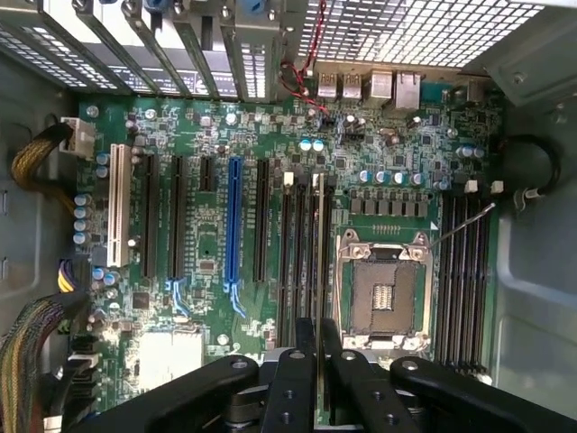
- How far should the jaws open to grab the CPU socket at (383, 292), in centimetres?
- 7.7 cm
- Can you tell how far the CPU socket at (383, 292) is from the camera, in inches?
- 10.7 in
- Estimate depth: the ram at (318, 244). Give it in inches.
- 10.5 in
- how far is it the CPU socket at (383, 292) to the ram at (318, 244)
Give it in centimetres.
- 6.3 cm
